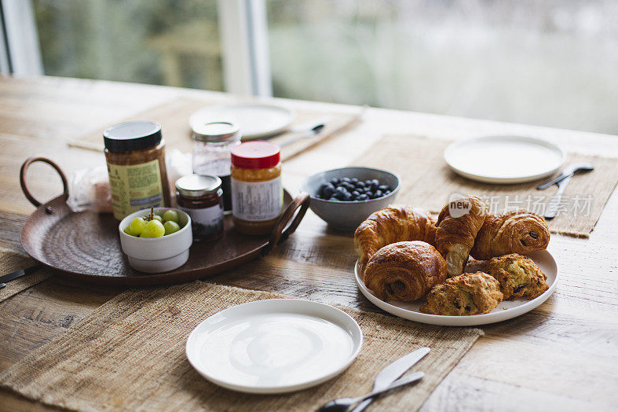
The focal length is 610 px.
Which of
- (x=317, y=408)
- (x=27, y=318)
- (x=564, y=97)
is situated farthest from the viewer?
(x=564, y=97)

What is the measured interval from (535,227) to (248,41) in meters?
2.16

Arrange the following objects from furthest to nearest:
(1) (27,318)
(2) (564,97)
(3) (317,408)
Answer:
1. (2) (564,97)
2. (1) (27,318)
3. (3) (317,408)

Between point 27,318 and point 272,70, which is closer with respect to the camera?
point 27,318

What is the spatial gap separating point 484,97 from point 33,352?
2812 millimetres

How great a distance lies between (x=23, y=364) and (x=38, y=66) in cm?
280

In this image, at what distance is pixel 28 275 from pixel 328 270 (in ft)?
1.63

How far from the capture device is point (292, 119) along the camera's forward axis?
5.58 ft

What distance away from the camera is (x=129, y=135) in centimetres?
107

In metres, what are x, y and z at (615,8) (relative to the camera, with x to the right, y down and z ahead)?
(1.36, -0.88, 2.72)

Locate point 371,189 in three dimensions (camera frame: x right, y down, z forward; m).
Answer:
(0.12, -0.03, 1.16)

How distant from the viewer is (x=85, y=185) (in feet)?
3.96

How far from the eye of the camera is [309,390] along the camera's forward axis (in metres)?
0.73

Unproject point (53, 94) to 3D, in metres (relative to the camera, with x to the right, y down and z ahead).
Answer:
(-0.86, -0.37, 2.05)

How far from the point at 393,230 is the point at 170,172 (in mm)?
501

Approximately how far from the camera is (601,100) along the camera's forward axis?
9.77ft

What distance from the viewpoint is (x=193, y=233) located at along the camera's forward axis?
108 centimetres

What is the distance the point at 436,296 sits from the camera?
846 millimetres

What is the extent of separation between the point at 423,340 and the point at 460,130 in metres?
0.93

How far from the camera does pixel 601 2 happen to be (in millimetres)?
2737

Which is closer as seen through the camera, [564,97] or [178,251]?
[178,251]

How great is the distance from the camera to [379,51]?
3.28 metres

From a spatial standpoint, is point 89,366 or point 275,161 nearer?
point 89,366
